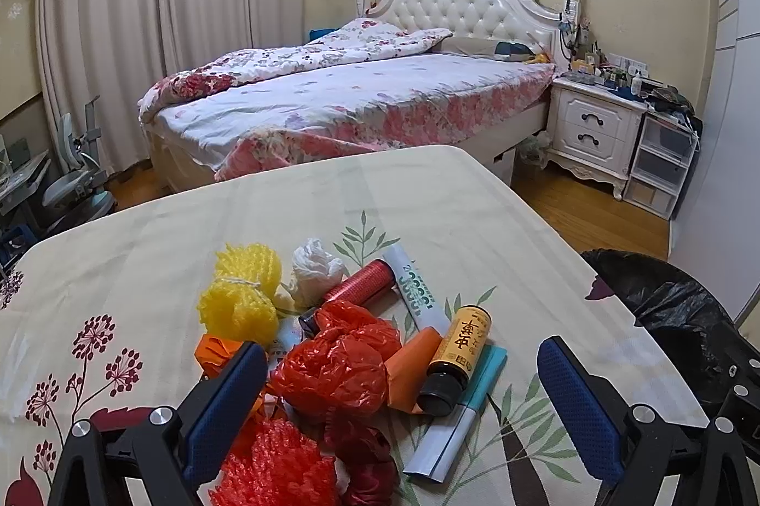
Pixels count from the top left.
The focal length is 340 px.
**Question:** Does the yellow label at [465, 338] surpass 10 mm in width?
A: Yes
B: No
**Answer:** A

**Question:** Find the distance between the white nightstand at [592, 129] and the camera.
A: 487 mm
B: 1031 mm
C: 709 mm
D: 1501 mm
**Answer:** D

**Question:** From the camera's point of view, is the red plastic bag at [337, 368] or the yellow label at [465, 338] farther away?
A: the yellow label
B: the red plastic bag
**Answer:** A

